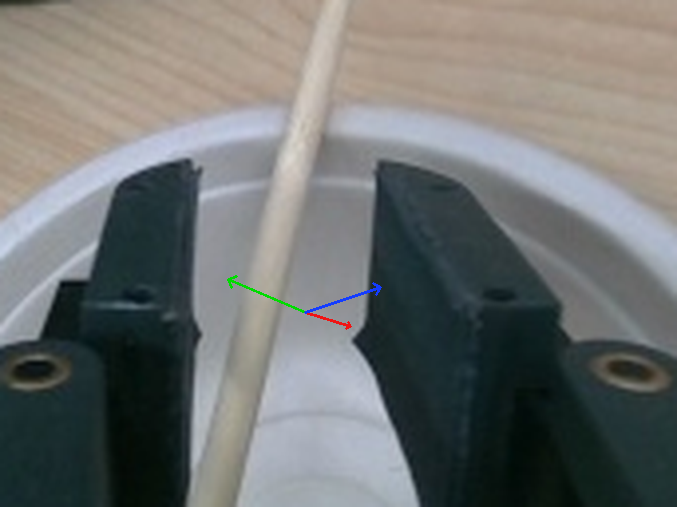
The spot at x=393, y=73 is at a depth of 19.1 cm.
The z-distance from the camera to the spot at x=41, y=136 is 19.5 cm.
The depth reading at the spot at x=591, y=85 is 18.4 cm.
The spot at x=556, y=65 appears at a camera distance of 18.7 cm.
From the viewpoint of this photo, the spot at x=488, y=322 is 7.5 cm away.
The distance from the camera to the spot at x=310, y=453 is 15.5 cm.
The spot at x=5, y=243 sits 12.8 cm from the camera.
